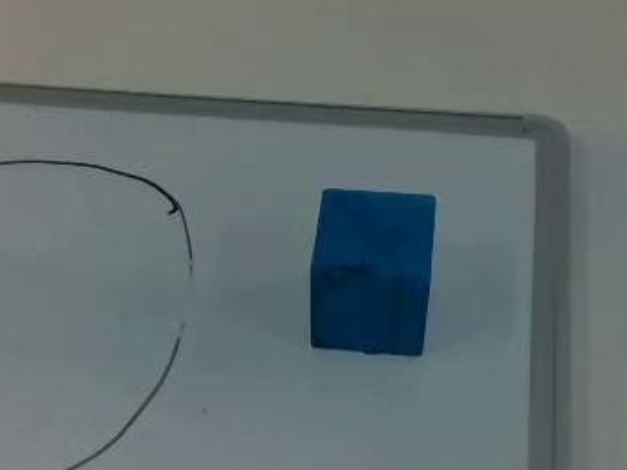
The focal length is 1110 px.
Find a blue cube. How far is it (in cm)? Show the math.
Pixel: (375, 236)
Endpoints: (365, 352), (376, 193)
Size in the image = √((376 - 365)² + (352 - 193)²) = 159 px
True size ≈ 6.8 cm
Depth = focal length × true size / size in the image = 1110 × 6.8 / 159 = 47.5 cm
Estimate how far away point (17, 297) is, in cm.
50.9
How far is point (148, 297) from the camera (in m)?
0.51
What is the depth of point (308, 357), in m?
0.48
